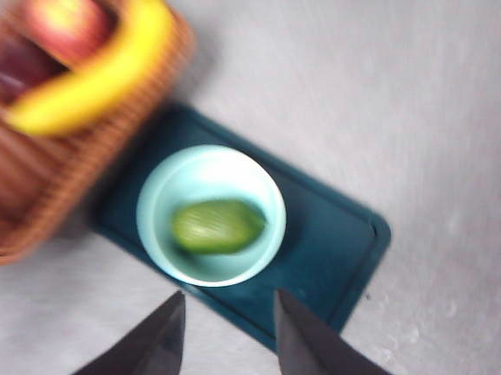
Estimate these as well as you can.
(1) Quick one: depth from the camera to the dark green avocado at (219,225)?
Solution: 33.8cm
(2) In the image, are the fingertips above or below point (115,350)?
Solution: above
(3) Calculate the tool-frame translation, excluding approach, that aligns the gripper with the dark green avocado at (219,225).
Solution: 0.8cm to the left; 6.4cm down
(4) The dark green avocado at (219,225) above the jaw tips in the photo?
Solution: yes
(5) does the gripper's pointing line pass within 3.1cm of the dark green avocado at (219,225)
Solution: no
